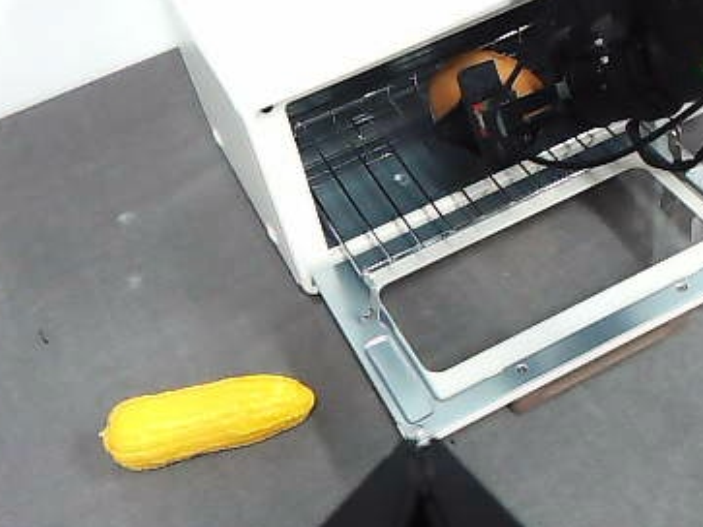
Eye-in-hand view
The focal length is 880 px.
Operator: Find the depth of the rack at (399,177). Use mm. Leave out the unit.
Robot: 681
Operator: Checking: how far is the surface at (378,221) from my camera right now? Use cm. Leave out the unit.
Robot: 65
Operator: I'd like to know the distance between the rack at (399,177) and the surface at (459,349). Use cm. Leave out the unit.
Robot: 15
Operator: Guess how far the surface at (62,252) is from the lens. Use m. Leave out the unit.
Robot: 0.73
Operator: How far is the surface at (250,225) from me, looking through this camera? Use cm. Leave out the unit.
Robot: 72
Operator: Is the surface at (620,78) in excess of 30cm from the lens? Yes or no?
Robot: Yes
